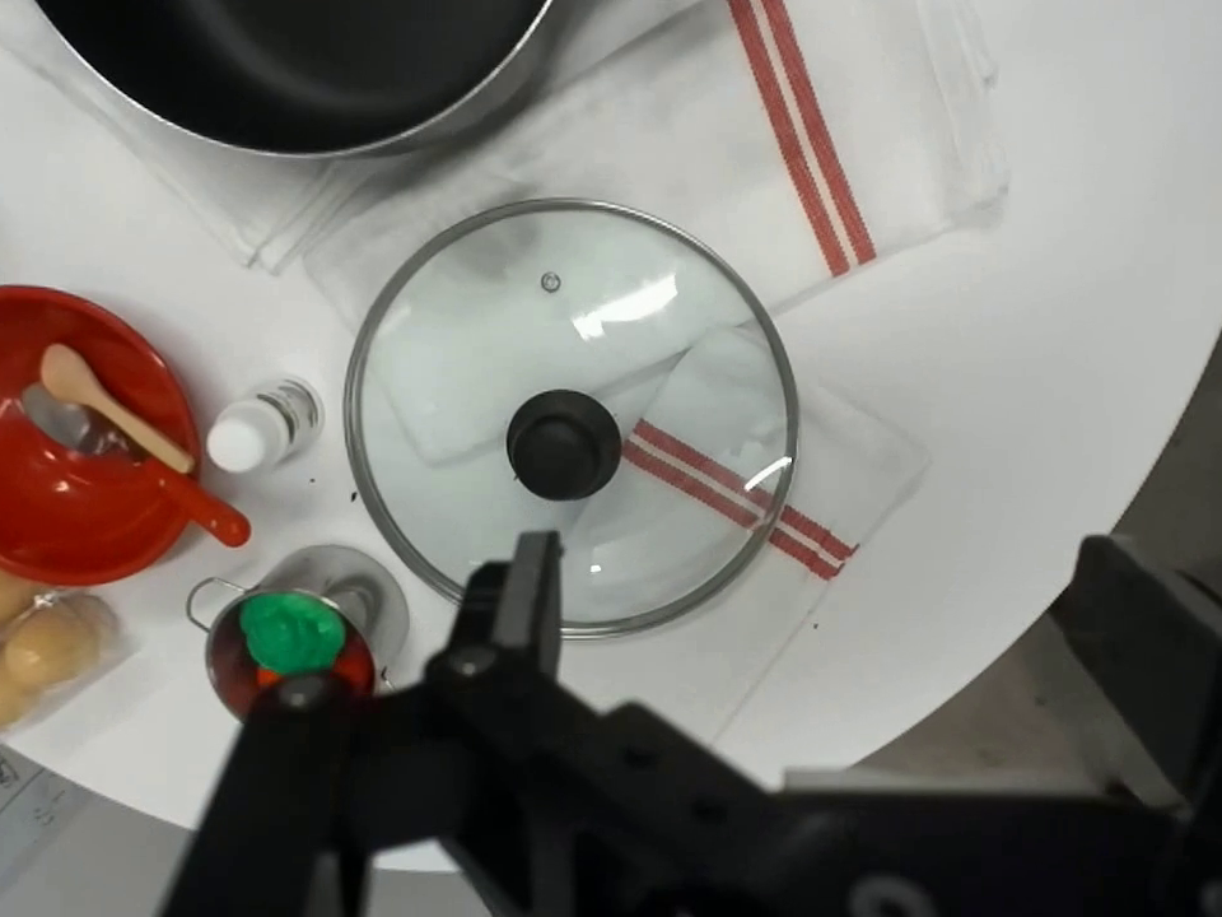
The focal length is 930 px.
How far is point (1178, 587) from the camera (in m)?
0.136
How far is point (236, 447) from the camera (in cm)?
47.3
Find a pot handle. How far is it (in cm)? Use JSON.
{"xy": [213, 581], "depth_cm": 56.8}
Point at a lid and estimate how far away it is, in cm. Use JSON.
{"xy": [575, 403], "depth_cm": 47.7}
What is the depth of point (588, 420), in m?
0.470
